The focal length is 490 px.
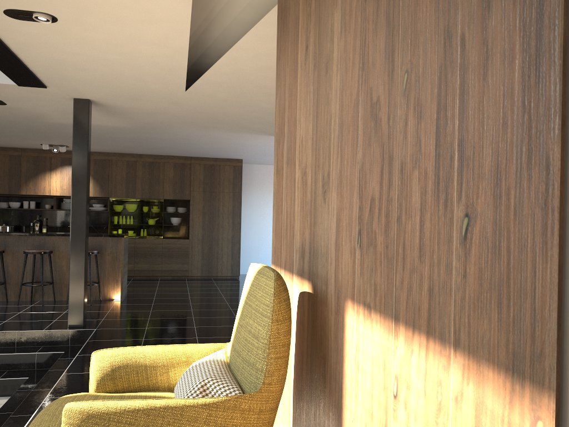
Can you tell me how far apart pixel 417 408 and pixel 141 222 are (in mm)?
10464

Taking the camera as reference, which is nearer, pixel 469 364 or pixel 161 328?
pixel 469 364

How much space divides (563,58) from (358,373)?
114 cm

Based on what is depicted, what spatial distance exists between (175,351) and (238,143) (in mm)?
6854

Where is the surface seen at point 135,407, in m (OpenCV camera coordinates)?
(-0.50, 0.63, 1.65)

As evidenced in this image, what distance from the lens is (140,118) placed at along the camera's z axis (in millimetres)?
6863

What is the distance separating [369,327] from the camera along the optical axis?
153 cm

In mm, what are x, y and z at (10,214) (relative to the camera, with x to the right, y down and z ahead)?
(-6016, -130, 10832)

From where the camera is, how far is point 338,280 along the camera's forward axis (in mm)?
1826

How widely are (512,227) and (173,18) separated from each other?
3.14 metres

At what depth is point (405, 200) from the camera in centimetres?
131

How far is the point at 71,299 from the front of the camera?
19.0 ft

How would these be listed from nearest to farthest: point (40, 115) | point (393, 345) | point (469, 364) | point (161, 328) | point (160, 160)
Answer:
point (469, 364)
point (393, 345)
point (161, 328)
point (40, 115)
point (160, 160)

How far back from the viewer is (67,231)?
36.4ft

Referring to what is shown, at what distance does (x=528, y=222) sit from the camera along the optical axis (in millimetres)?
852

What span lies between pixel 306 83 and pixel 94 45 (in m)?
2.46

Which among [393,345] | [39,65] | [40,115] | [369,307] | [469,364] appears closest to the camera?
[469,364]

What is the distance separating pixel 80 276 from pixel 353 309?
16.1 feet

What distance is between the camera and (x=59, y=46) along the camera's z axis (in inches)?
160

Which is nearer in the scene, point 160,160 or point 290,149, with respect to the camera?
point 290,149

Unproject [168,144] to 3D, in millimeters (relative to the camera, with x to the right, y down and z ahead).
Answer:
(-2187, -1416, 9257)

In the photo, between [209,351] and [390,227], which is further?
[209,351]

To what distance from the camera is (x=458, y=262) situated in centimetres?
106
